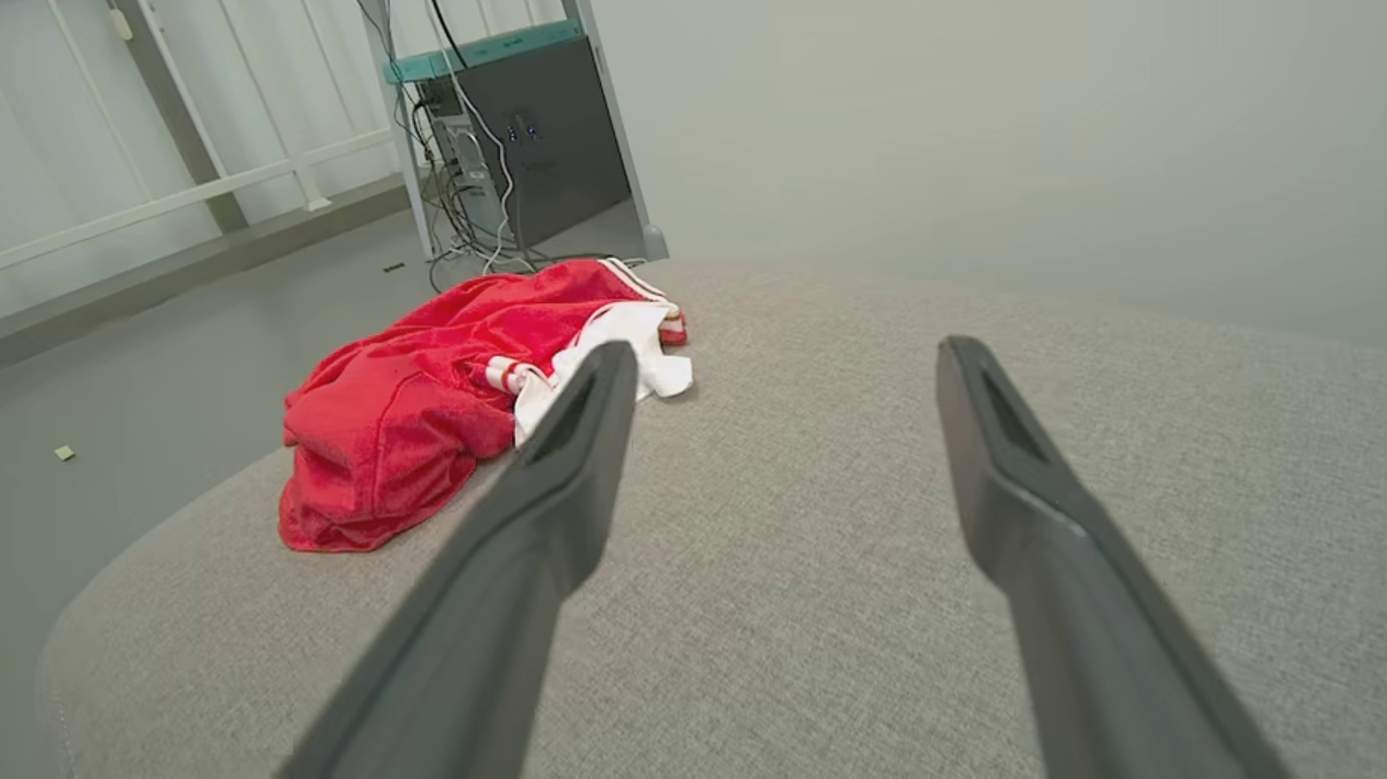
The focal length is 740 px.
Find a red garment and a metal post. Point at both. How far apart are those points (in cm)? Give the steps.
Red garment: at (404, 403), depth ≈ 34.5 cm
Metal post: at (228, 215), depth ≈ 219.3 cm
Gap across the image ≈ 148.7 cm
Depth gap = 219.3 − 34.5 = 184.8 cm
Total distance = √(gap across the image² + depth gap²) = √(148.7² + 184.8²) = 237.2 cm
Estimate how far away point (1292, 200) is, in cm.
58.2
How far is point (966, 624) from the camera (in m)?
0.24
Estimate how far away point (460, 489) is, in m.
0.37
